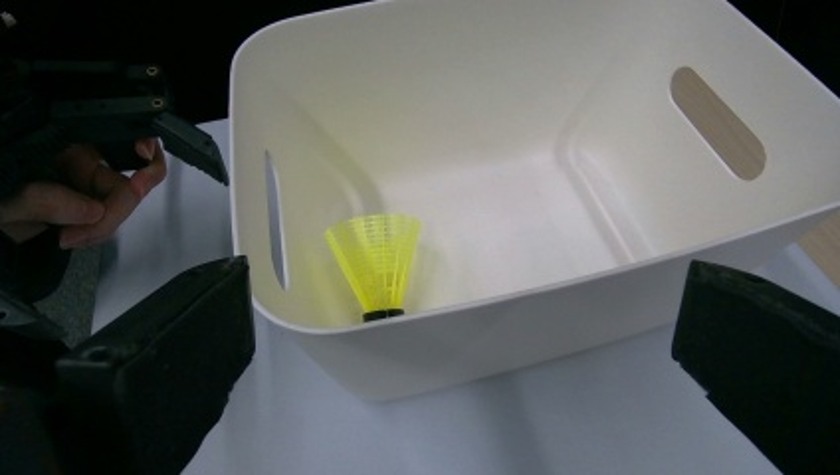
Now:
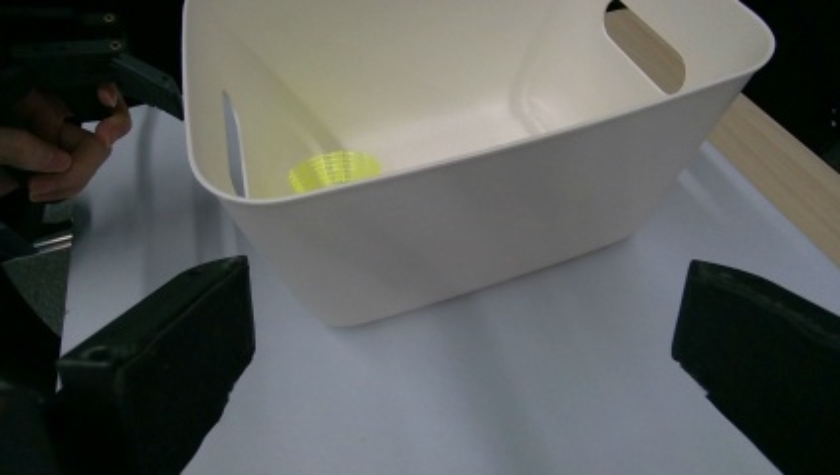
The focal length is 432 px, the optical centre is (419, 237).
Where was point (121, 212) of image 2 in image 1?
[148, 248]
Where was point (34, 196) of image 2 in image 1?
[65, 245]
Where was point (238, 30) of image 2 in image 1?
[283, 82]
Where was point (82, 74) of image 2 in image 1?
[121, 131]
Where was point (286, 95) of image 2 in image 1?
[326, 142]
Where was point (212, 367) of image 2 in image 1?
on the gripper
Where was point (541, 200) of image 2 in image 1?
[606, 308]
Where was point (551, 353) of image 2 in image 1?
[592, 442]
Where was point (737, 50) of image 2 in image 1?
[837, 155]
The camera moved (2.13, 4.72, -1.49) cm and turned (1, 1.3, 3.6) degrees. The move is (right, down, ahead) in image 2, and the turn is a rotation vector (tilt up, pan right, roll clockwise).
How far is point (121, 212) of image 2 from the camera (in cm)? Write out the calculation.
Same point in image 1: (148, 248)
Lens distortion: small
Corrected for the turn = (148, 248) rotated by (-1, -1.3, -3.6) degrees = (135, 273)
Parallax in y = 273 - 212 = 61 px
Pixels from centre = 273 - 237 = 36 px
Depth = (focal length · move down - pixels from centre · move ahead) / parallax = (432 · 4.72 - 36 · (-1.49)) / 61 = (2039.04 - (-53.64)) / 61 = 2092.68 / 61 = 34.3 cm
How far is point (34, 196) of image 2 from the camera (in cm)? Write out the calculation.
Same point in image 1: (65, 245)
Lens distortion: small
Corrected for the turn = (65, 245) rotated by (-1, -1.3, -3.6) degrees = (49, 276)
Parallax in y = 276 - 196 = 80 px
Pixels from centre = 276 - 237 = 39 px
Depth = (focal length · move down - pixels from centre · move ahead) / parallax = (432 · 4.72 - 39 · (-1.49)) / 80 = (2039.04 - (-58.11)) / 80 = 2097.15 / 80 = 26.2 cm
